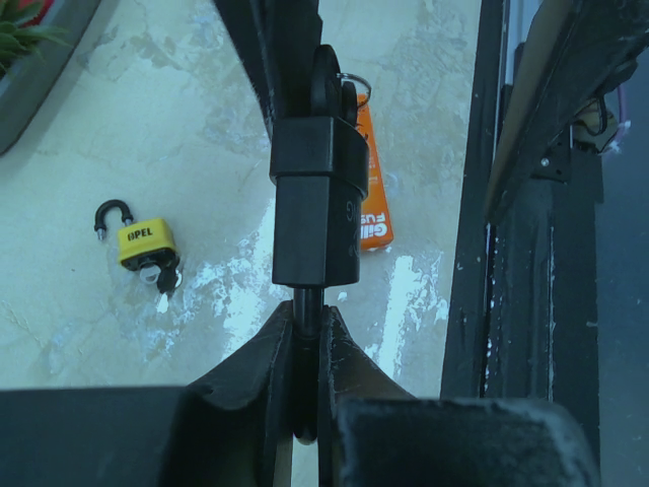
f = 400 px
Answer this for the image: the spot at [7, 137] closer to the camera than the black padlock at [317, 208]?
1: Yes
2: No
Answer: 2
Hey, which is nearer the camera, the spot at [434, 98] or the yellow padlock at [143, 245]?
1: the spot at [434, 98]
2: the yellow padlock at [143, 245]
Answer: 2
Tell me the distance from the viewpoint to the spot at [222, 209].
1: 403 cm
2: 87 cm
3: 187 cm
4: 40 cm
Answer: 4
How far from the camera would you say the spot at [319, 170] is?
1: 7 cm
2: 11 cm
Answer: 2
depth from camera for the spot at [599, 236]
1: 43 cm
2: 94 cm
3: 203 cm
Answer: 1
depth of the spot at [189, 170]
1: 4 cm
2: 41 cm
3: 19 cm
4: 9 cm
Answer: 2
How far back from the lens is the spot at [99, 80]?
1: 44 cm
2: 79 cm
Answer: 1
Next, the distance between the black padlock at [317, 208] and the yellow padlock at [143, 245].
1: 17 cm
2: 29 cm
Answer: 2
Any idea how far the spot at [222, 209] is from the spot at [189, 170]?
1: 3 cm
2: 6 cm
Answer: 2
